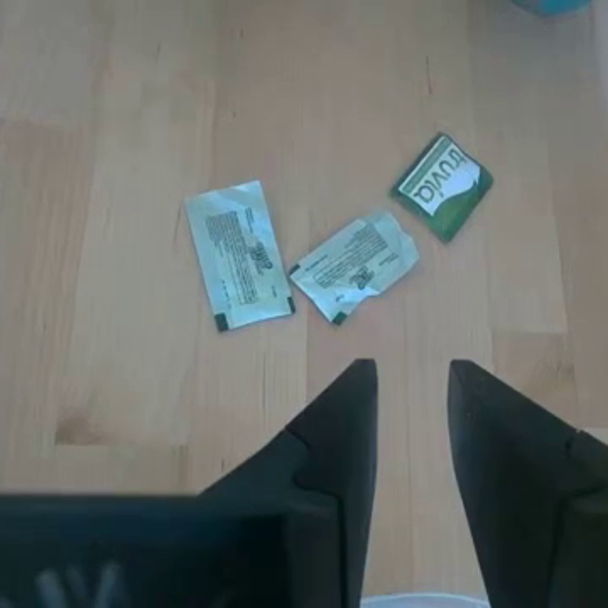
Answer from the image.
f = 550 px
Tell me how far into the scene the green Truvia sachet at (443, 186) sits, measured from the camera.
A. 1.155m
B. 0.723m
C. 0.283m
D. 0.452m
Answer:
C
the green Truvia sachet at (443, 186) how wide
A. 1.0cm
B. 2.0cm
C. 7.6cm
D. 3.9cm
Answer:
D
